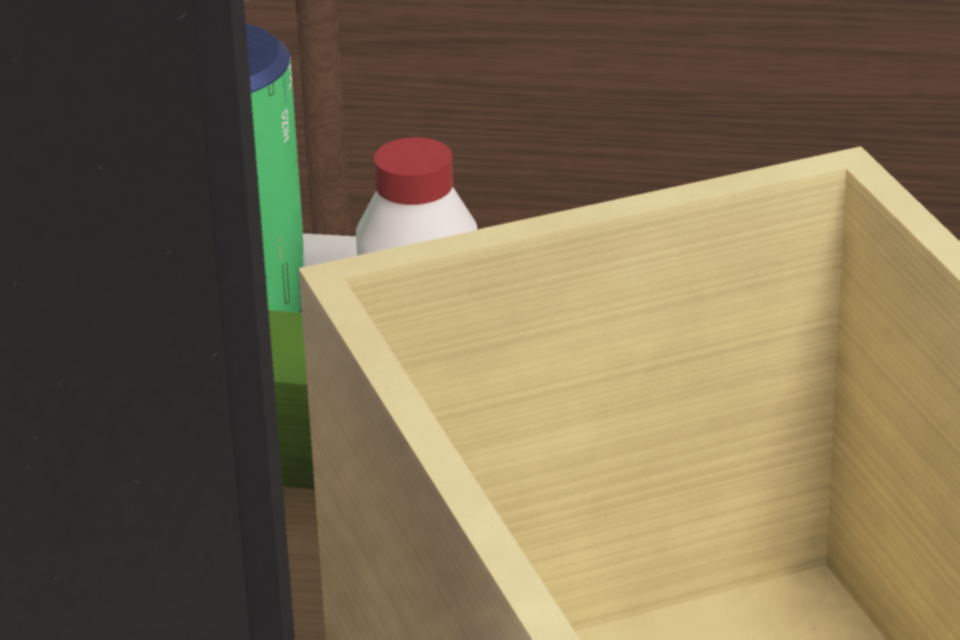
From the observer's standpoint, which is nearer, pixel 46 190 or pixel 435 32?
pixel 46 190

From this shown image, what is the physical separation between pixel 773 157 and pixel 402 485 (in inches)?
69.07

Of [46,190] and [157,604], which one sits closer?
[46,190]

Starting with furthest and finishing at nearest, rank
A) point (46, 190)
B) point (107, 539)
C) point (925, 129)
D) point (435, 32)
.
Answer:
point (435, 32) → point (925, 129) → point (107, 539) → point (46, 190)

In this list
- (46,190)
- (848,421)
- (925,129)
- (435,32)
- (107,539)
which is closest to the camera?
(46,190)

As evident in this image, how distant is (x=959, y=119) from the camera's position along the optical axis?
101.97 inches

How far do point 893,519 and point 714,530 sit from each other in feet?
0.227

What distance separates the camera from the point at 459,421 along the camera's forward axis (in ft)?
3.036

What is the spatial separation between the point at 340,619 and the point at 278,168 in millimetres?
254

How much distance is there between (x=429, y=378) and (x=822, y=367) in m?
0.149

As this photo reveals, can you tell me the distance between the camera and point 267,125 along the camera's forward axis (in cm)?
111.6

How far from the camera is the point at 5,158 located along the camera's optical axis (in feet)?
2.179

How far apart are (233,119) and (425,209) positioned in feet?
1.405

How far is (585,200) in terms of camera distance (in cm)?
248.2

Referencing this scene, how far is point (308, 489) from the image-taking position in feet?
3.523

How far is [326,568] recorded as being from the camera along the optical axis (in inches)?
37.08

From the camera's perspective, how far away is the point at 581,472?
37.63 inches

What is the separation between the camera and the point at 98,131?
65.2 cm

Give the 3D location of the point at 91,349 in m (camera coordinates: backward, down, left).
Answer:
(-0.688, 0.007, 0.096)

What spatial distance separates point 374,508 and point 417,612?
0.040 meters

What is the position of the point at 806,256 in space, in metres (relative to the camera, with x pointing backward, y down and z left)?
(-0.943, -0.022, -0.111)

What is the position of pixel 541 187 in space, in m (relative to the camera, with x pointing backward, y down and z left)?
(-2.504, -0.119, -0.055)

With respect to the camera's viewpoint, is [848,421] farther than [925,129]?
No
